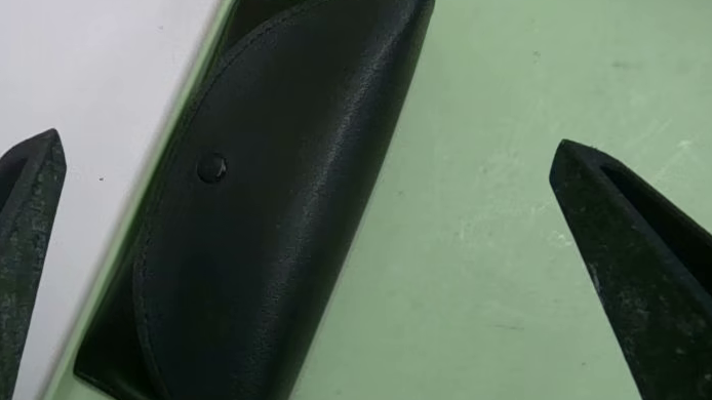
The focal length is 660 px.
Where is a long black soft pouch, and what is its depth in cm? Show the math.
Location: (204, 320)
Edge pixels: (160, 160), (350, 242)
Size in the image = √((350 − 160)² + (242 − 160)²) = 207 px
Real size ≈ 7.0 cm
Distance from the camera = focal length × real size / size in the image = 660 × 7.0 / 207 = 22.3 cm
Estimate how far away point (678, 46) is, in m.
0.255
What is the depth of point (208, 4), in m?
0.270
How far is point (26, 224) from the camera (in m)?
0.101
